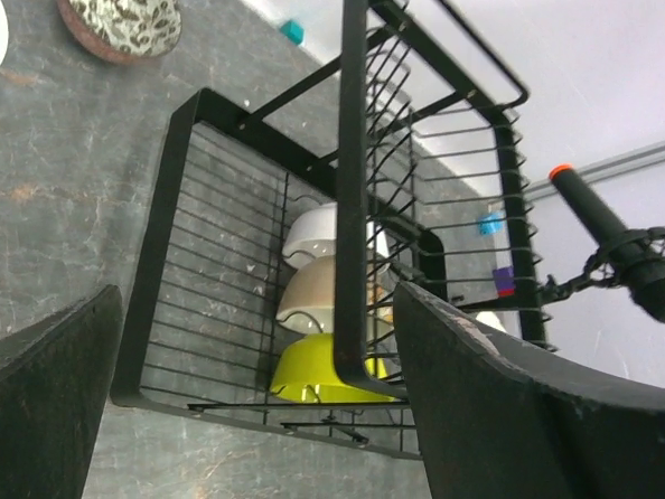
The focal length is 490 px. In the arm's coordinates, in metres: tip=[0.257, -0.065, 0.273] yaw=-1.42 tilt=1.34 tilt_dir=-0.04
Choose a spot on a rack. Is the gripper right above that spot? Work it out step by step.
Rack: at (239, 181)
Going straight down, the gripper lands at: (11, 371)
Gap right in the image ≈ 0.195 m
Gap up in the image ≈ 0.216 m
Image right, in the arm's axes = (cos(yaw), sin(yaw)) = (cos(-1.42), sin(-1.42)) = (0.150, -0.989)
Image up, in the arm's axes = (-sin(yaw), cos(yaw)) = (0.989, 0.150)
Move = gap right × image right + gap up × image up = 0.195 × (0.150, -0.989) + 0.216 × (0.989, 0.150) = (0.243, -0.160) m
Goal = tip + move = (0.257, -0.065) + (0.243, -0.160) = (0.500, -0.225) m
Length of the move = √(0.243² + (-0.160)²) = 0.291 m
Lined up (within 0.02 m)? 0.291 ≥ 0.02, so no
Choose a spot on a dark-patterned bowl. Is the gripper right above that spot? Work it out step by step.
Dark-patterned bowl: at (116, 2)
Going straight down, the gripper lands at: (11, 371)
Gap right in the image ≈ 0.028 m
Gap up in the image ≈ 0.348 m
Image right, in the arm's axes = (cos(yaw), sin(yaw)) = (cos(-1.42), sin(-1.42)) = (0.150, -0.989)
Image up, in the arm's axes = (-sin(yaw), cos(yaw)) = (0.989, 0.150)
Move = gap right × image right + gap up × image up = 0.028 × (0.150, -0.989) + 0.348 × (0.989, 0.150) = (0.348, 0.025) m
Goal = tip + move = (0.257, -0.065) + (0.348, 0.025) = (0.605, -0.040) m
Length of the move = √(0.348² + 0.025²) = 0.349 m
Lined up (within 0.02 m)? 0.349 ≥ 0.02, so no
